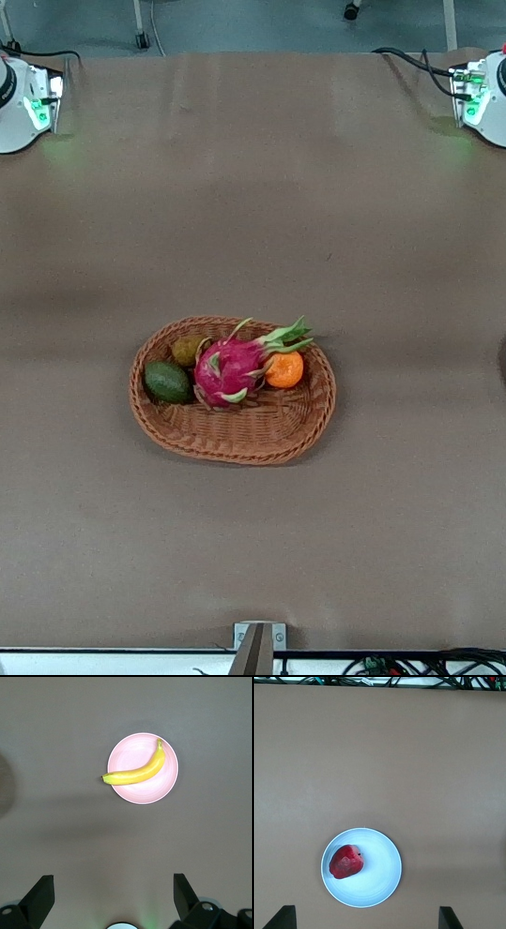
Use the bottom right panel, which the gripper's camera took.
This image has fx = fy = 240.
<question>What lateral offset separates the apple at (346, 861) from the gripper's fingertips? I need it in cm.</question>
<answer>I'd say 7.1 centimeters left.</answer>
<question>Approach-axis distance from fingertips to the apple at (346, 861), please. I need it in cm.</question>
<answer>Roughly 37.9 centimeters.</answer>
